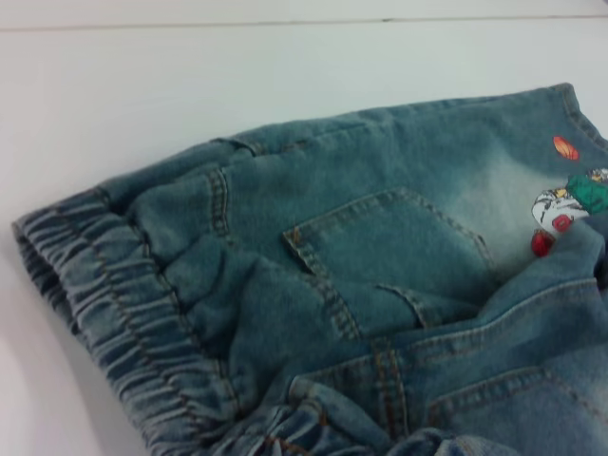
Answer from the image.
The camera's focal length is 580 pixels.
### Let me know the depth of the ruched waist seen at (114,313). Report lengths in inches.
9 in

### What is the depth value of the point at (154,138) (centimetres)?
33 cm

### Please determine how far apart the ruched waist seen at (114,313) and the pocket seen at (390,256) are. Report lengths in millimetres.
169 mm

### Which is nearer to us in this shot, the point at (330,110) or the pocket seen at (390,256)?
the pocket seen at (390,256)

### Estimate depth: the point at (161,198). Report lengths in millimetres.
265 mm

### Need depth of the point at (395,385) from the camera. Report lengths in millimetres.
261 mm

